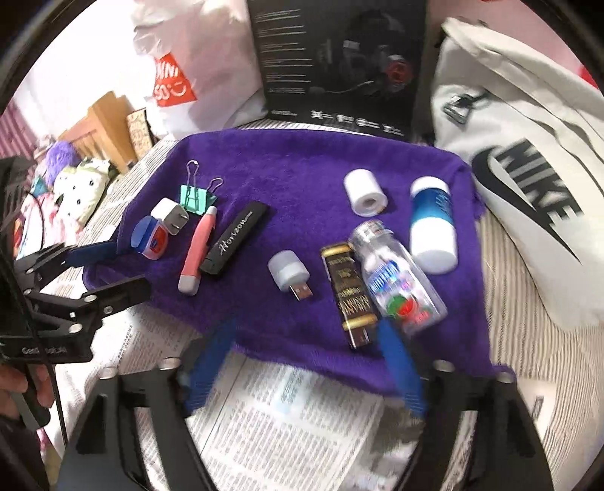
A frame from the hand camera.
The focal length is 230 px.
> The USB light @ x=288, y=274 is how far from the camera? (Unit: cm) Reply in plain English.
Roughly 15.0 cm.
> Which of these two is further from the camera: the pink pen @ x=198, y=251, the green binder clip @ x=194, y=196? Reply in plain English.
The green binder clip is the farther one.
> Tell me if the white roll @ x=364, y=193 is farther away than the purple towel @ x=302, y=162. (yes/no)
No
